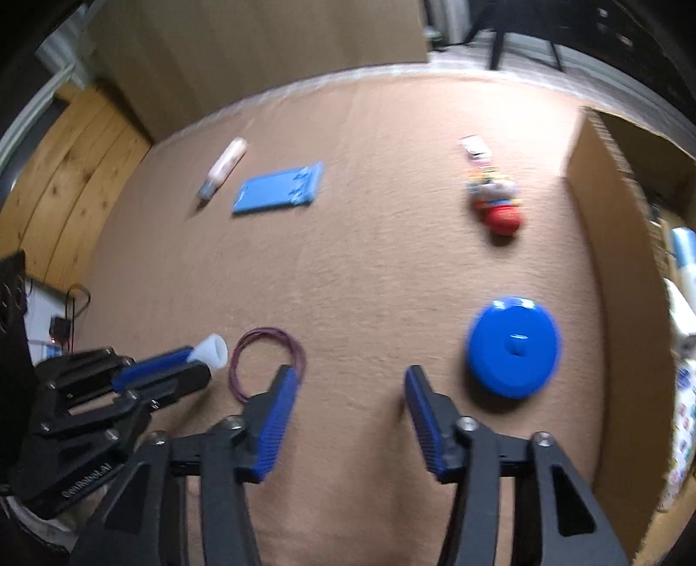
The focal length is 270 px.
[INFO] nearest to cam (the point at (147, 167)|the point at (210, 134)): point at (210, 134)
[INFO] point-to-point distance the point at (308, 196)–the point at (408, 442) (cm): 17
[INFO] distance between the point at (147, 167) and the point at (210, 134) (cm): 20
